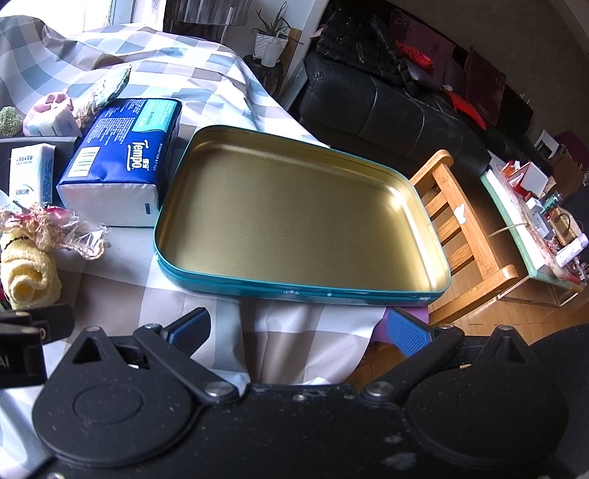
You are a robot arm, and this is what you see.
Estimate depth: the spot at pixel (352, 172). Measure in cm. 38.1 cm
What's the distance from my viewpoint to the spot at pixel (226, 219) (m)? 0.271 m
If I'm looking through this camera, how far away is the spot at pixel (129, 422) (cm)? 3.8 cm
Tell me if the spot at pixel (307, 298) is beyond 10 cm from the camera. yes
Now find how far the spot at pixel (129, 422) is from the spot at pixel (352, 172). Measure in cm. 38.5 cm
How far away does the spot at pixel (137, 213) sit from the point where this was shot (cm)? 21.5 cm
